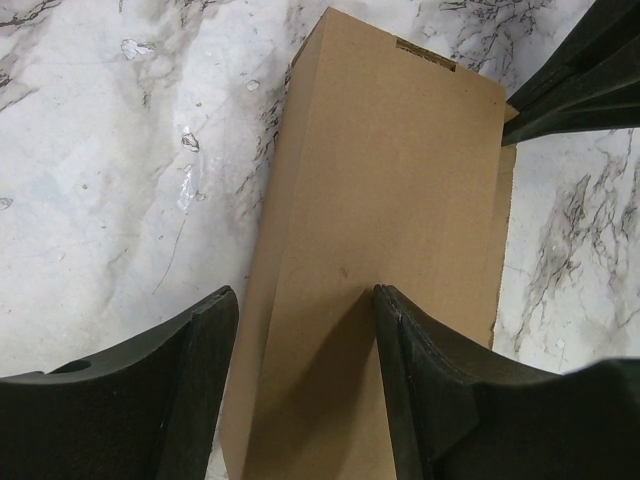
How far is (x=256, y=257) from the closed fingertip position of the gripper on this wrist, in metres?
0.04

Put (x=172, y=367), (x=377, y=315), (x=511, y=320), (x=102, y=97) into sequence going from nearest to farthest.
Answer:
(x=172, y=367)
(x=377, y=315)
(x=102, y=97)
(x=511, y=320)

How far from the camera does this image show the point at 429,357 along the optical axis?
80mm

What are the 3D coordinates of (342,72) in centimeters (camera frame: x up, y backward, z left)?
(6.6, -14.8, -0.7)

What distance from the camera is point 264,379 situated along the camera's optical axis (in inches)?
5.31

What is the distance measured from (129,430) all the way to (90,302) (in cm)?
11.5

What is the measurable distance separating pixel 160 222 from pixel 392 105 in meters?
0.11

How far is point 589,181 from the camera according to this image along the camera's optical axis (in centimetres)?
27.2

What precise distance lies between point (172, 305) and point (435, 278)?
11.3 cm

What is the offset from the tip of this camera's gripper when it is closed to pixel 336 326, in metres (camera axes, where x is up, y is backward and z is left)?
(-0.011, 0.005, -0.012)

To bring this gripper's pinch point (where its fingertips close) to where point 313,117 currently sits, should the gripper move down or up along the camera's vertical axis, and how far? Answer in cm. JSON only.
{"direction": "up", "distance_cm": 6.5}

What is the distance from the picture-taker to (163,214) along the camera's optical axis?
0.17 metres

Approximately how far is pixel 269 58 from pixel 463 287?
141mm

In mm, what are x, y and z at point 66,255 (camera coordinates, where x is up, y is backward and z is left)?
(-4, -158, 105)

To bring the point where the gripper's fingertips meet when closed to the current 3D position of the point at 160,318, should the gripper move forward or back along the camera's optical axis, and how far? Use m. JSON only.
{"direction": "forward", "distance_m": 0.021}

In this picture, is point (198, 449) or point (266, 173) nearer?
point (198, 449)

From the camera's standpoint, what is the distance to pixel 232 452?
14.7 cm

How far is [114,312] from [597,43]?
9.21 inches

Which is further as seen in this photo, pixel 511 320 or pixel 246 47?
pixel 511 320

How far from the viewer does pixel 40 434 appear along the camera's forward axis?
50mm

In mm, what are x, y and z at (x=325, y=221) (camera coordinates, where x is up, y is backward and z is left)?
(9, -144, -1)

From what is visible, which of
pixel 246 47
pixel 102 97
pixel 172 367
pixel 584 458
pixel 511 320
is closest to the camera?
pixel 584 458

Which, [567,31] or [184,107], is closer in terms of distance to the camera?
[184,107]

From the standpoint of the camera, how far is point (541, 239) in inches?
9.99

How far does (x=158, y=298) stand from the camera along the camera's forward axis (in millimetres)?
170

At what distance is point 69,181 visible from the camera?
0.524 ft

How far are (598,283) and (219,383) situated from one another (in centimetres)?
27.1
